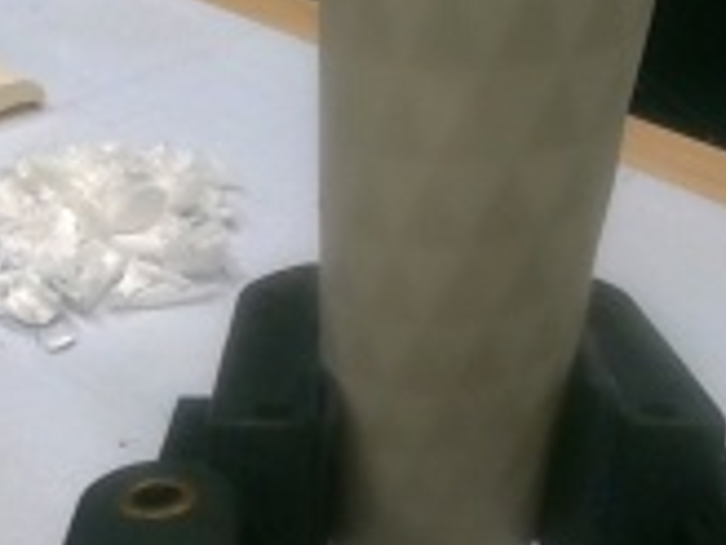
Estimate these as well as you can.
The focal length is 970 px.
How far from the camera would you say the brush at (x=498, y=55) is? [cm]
6.6 cm.
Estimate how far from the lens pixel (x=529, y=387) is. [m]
0.084 m.
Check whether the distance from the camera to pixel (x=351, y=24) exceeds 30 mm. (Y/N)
Y.
